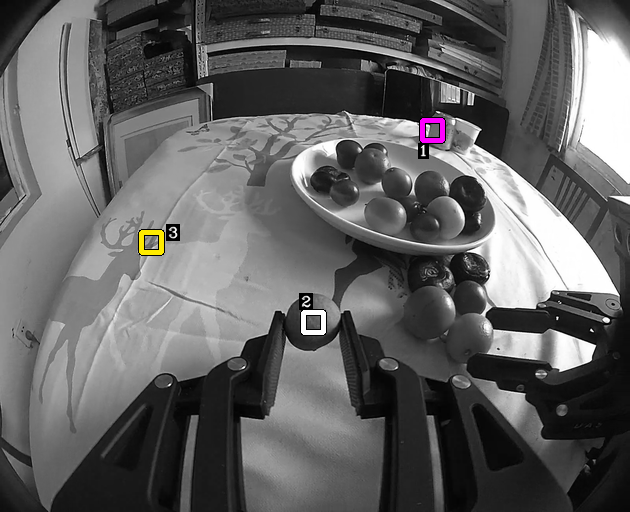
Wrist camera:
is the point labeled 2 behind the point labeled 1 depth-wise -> no
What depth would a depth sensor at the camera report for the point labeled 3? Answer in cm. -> 20.8 cm
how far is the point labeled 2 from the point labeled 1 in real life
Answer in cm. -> 59.1 cm
